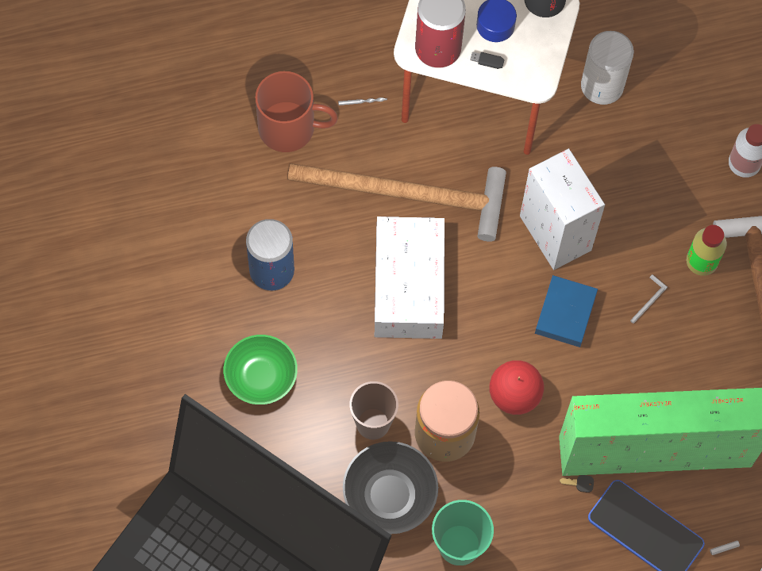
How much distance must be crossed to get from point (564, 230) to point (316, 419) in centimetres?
44.7

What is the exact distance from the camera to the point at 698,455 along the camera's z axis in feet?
9.50

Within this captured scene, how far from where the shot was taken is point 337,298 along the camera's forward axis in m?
3.05

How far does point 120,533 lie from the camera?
9.580 feet

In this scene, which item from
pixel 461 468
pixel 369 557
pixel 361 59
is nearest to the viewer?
pixel 369 557

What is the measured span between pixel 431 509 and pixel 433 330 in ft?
0.88

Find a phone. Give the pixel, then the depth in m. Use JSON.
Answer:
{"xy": [645, 529], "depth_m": 2.926}

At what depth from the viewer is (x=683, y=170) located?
123.39 inches

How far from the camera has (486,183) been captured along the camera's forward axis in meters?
3.10

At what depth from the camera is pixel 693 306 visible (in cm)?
305.6

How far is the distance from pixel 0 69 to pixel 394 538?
945 millimetres

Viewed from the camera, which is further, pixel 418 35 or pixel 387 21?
pixel 387 21

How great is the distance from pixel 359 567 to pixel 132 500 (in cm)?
35.6

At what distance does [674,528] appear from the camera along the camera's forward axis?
2.93 metres

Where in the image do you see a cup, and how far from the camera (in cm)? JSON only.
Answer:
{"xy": [373, 408], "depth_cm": 298.6}

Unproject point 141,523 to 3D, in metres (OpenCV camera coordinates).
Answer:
(-0.335, 0.334, 2.913)

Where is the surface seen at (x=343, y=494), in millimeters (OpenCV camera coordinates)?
(-53, 292, 2903)

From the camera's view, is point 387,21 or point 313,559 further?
point 387,21

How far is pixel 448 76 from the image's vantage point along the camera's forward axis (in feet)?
9.68
